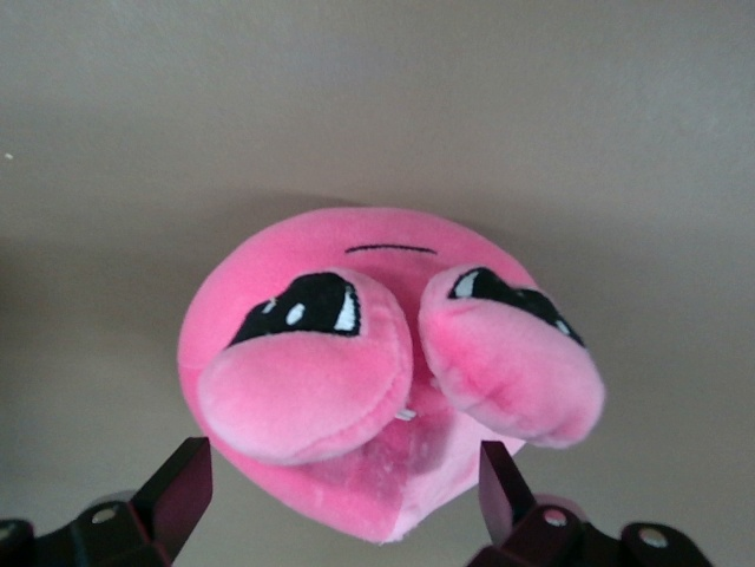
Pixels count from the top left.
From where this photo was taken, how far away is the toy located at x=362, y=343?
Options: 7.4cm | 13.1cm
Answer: 13.1cm
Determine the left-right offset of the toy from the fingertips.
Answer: 0.5cm right.
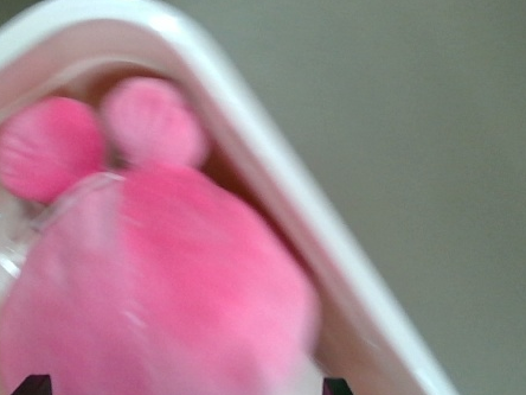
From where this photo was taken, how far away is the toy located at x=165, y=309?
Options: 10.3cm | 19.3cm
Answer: 19.3cm
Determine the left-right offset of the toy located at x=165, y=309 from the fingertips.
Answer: 1.3cm left.
